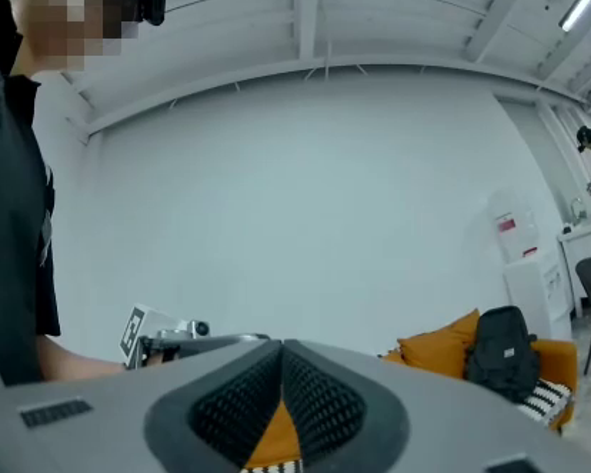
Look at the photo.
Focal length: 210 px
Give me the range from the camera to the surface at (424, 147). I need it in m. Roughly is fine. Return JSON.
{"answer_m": 1.40}
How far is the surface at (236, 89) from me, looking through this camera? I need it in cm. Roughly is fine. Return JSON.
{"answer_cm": 152}
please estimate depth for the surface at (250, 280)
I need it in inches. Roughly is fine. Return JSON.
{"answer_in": 46}
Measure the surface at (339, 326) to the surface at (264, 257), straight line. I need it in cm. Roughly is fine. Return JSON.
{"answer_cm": 55}
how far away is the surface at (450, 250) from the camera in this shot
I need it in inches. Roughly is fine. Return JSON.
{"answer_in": 48}
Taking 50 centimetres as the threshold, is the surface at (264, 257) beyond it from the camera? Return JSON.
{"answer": true}
